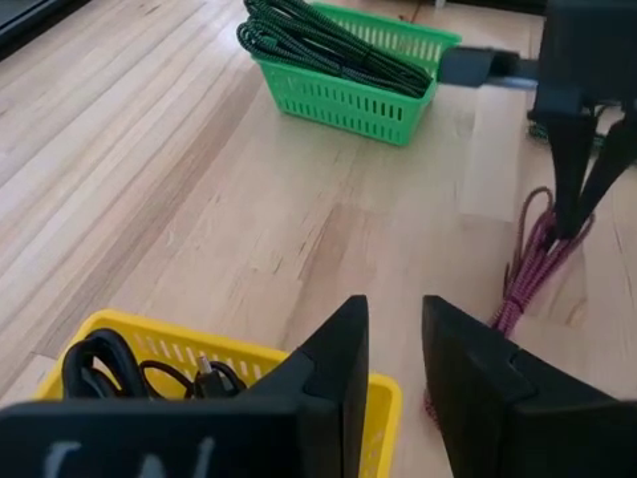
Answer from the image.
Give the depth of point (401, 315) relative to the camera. Approx. 269 mm
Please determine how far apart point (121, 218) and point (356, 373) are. Approx. 301 mm
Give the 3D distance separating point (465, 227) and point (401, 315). Approx. 90 mm
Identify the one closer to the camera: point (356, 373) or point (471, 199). Point (356, 373)
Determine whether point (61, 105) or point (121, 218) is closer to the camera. Point (121, 218)
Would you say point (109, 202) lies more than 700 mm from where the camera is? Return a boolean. False
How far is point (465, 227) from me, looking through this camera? Approx. 310 mm
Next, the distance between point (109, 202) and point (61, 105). Approx. 149 mm
